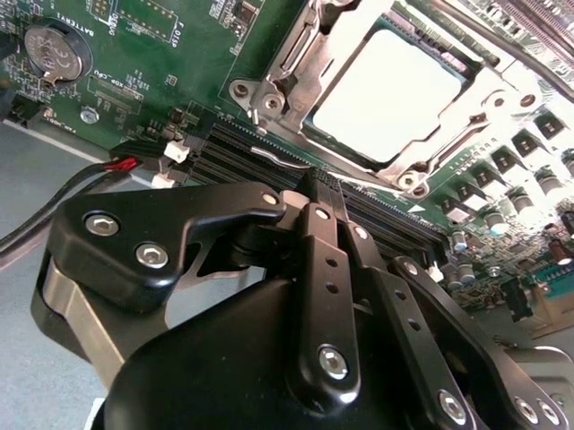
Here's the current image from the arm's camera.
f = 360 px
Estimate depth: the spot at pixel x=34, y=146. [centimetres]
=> 15.3 cm.
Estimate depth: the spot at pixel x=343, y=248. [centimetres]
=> 12.1 cm.
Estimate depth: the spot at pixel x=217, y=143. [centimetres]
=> 15.5 cm.
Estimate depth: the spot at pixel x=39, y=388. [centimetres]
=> 10.7 cm.
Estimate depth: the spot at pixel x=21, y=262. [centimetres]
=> 12.5 cm.
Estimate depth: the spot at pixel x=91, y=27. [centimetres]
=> 12.8 cm.
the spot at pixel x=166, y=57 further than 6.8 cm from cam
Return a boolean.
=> True
